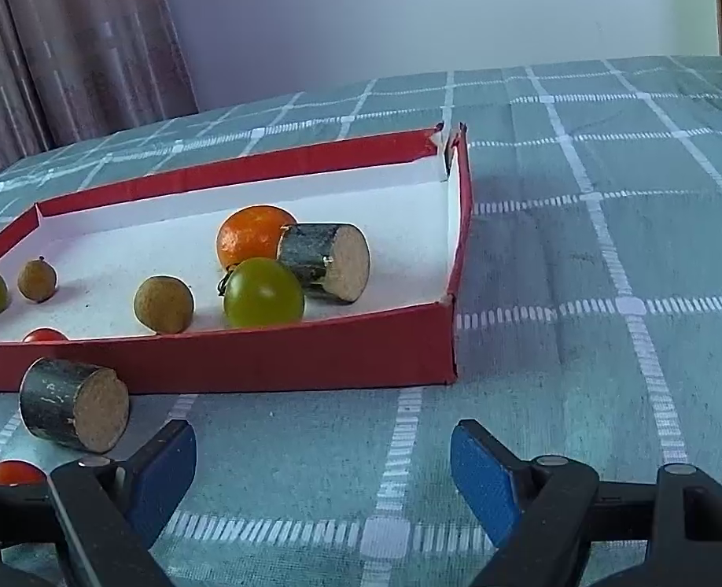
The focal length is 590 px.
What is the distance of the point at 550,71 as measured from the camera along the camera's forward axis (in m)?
0.586

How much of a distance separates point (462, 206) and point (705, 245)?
4.94 inches

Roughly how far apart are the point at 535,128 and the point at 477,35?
0.741m

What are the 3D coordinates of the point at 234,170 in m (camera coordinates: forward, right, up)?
(0.380, -0.083, 0.082)

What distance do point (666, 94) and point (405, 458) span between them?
451 millimetres

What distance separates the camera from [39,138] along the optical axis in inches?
41.73

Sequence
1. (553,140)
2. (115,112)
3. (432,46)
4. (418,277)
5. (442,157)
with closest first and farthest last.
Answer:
(418,277) < (442,157) < (553,140) < (432,46) < (115,112)

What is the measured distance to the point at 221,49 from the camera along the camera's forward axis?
1.311m

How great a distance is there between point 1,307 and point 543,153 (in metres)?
0.375

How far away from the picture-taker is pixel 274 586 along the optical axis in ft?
0.495

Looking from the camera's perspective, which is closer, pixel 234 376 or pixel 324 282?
pixel 234 376

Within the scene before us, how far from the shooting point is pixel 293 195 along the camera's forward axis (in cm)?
37.8

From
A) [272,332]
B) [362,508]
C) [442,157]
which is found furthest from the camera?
[442,157]

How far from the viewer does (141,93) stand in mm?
1295

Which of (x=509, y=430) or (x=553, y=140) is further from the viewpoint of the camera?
(x=553, y=140)

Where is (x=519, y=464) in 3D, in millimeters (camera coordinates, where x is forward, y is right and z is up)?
(100, 29, -30)

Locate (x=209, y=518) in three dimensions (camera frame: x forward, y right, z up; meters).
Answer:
(0.176, -0.048, -0.073)

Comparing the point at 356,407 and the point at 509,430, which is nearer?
the point at 509,430

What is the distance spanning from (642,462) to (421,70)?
111.1 centimetres

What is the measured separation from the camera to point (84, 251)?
384 mm

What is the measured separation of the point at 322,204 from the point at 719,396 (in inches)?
10.17

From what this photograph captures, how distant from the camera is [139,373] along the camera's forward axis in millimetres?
225

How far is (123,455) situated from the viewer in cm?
20.9
